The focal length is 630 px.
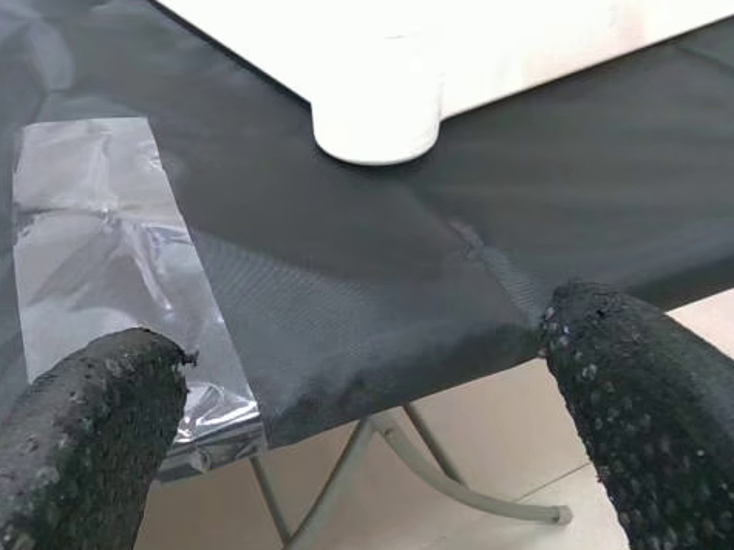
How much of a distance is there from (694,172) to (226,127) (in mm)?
190

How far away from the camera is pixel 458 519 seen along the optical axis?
32.39 inches

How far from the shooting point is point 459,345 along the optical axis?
0.199 metres

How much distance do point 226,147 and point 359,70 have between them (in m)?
0.063

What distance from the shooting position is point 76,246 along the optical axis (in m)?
0.208

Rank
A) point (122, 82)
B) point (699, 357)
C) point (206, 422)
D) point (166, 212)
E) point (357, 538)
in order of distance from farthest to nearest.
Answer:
1. point (357, 538)
2. point (122, 82)
3. point (166, 212)
4. point (206, 422)
5. point (699, 357)

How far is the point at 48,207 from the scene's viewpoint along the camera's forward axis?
0.223m

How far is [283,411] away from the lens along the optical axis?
0.177 meters

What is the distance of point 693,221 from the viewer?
234mm

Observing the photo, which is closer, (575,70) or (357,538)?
(575,70)

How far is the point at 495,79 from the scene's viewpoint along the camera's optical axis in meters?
0.279

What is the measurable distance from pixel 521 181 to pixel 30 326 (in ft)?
0.596

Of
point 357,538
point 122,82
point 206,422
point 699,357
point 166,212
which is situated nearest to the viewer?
point 699,357

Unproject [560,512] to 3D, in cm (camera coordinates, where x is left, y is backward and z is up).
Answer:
(-25.2, -82.6, -31.0)

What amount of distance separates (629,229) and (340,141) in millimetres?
111

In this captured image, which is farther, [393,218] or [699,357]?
[393,218]

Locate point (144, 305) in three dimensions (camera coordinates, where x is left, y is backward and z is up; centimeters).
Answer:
(6.9, -19.0, -0.9)

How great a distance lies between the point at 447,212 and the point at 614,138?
88 millimetres

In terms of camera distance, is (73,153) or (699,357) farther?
(73,153)

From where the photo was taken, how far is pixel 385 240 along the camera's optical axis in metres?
0.225

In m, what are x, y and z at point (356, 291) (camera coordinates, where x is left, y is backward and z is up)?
(0.004, -0.208, -0.005)

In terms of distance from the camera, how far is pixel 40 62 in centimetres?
31.6
